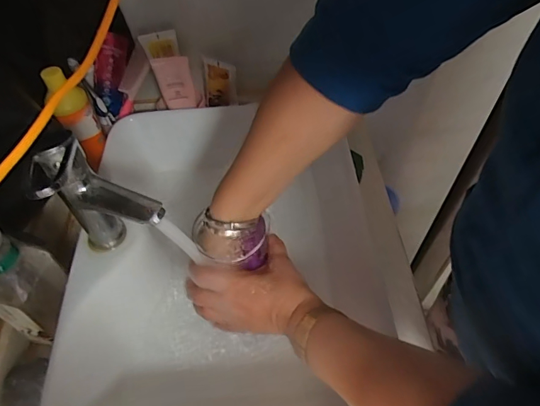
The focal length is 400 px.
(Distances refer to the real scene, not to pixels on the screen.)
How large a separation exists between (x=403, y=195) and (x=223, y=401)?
2.323 ft

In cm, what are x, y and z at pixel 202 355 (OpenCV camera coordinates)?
(-8.1, 18.5, 48.7)

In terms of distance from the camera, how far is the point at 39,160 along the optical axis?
361 millimetres

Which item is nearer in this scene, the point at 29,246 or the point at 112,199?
the point at 112,199

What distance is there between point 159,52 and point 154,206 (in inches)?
13.01

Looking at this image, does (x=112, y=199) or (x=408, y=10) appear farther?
(x=112, y=199)

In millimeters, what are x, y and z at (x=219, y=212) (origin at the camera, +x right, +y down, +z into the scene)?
(-52, 10, 410)

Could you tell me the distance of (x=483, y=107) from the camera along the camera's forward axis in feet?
2.841

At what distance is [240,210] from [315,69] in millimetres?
159

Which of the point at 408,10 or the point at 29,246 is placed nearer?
the point at 408,10

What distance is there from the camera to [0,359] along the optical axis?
475mm

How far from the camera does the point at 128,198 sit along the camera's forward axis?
1.285 feet

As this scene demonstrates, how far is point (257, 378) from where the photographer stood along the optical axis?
1.526ft

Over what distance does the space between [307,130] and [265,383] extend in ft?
0.969

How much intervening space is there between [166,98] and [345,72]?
0.403 m

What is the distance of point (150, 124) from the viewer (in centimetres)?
59.7

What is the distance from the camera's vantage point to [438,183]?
38.96 inches

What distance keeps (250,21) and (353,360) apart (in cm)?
57.1

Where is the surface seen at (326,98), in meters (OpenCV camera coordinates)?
(0.045, -0.084, 0.322)

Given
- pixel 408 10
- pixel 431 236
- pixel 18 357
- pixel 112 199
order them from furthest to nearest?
pixel 431 236
pixel 18 357
pixel 112 199
pixel 408 10

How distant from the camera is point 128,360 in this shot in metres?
0.462

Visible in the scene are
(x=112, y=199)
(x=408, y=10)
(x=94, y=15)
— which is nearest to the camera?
(x=408, y=10)

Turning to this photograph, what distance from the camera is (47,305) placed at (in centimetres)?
44.2
